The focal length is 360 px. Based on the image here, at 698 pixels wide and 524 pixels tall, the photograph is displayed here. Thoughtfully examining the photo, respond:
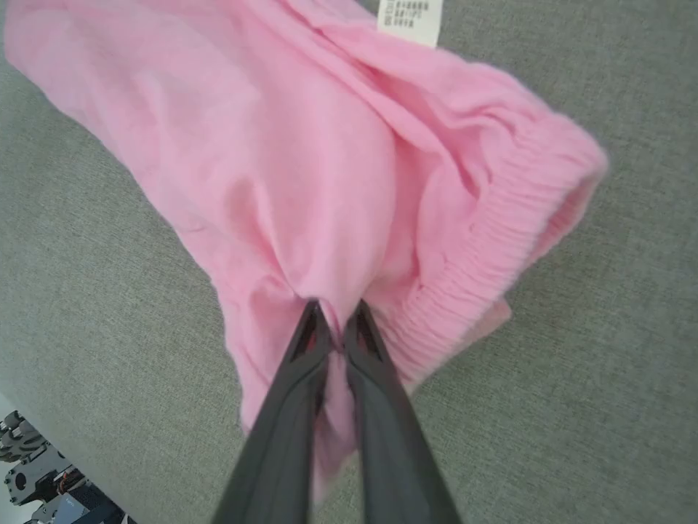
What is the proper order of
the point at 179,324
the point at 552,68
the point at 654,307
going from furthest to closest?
the point at 179,324, the point at 552,68, the point at 654,307

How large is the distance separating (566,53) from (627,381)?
147 mm

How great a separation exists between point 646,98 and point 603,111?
0.018m

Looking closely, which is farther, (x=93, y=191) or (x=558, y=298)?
(x=93, y=191)

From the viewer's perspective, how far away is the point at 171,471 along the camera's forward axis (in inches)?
7.83

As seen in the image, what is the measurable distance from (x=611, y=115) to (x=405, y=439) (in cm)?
17.0

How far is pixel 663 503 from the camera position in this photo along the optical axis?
135 mm

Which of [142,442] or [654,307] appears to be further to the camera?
[142,442]

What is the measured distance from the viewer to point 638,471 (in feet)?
0.450

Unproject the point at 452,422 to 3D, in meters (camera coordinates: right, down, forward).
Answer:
(0.045, 0.070, 0.156)

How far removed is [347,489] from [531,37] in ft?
0.763

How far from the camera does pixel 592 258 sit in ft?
0.487

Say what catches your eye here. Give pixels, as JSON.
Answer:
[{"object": "ribbed elastic", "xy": [500, 240]}, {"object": "label", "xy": [411, 20]}]

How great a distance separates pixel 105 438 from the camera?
0.216 metres

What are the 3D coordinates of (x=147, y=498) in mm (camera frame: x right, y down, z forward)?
(-121, 142, 206)

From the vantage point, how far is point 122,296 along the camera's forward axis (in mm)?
209

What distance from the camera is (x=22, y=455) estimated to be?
18.88 inches

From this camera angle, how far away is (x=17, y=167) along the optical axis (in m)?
0.248
